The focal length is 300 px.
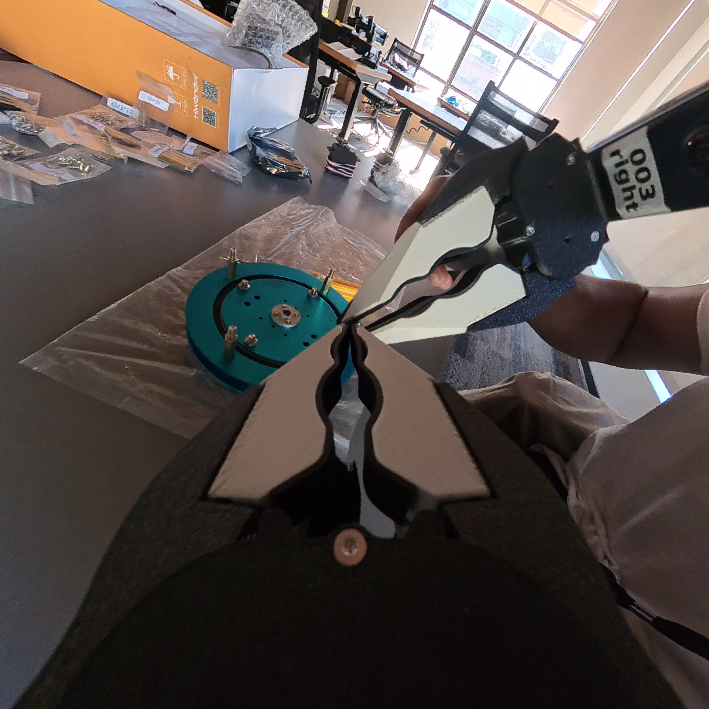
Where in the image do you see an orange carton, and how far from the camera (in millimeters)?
(115, 69), 336 millimeters

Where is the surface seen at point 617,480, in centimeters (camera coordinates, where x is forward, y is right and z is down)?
(32.7, 28.8, 13.9)

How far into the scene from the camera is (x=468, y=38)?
442.9cm

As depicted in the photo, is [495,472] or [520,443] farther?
[520,443]

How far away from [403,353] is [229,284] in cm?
15.3

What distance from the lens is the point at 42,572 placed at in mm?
111

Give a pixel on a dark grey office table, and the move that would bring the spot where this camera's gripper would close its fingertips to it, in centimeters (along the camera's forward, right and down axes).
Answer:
(96, 230), offset (7.2, -19.5, -7.9)

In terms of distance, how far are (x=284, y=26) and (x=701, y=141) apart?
654 mm

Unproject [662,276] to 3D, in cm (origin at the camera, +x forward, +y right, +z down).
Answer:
(207.4, 214.6, -54.2)

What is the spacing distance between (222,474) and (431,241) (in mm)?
137

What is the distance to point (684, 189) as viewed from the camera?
12.3 centimetres

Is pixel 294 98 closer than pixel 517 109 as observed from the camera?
Yes

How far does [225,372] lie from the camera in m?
0.163

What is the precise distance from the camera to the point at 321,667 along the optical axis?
0.039m

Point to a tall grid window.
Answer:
(495, 50)

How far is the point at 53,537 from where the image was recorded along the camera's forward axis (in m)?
0.117

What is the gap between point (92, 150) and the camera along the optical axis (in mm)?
279

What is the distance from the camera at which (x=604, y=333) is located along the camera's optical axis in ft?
1.106

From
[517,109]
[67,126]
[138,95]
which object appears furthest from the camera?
[517,109]

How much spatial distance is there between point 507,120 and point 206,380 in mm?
2242

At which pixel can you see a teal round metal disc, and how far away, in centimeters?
[268, 322], 19.8 centimeters
